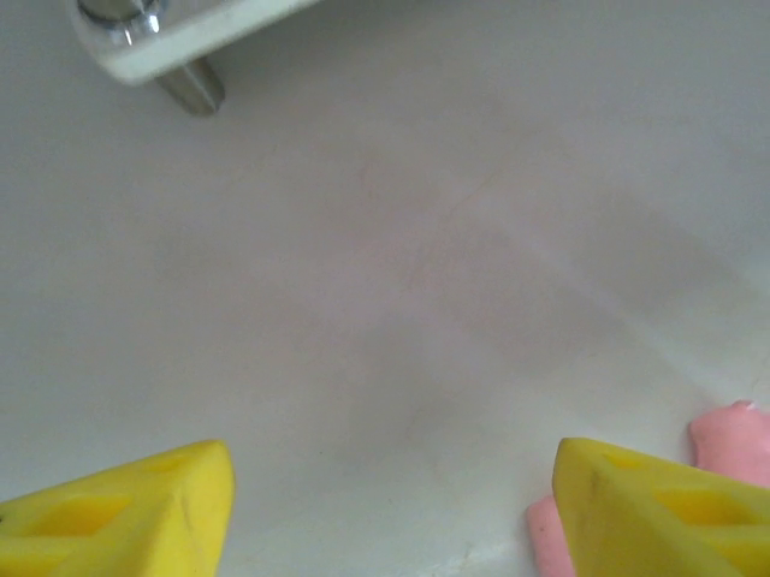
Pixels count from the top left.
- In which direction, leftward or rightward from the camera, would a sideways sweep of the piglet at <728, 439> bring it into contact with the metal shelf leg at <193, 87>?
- leftward
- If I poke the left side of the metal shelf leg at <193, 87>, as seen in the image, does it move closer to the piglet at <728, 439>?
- yes
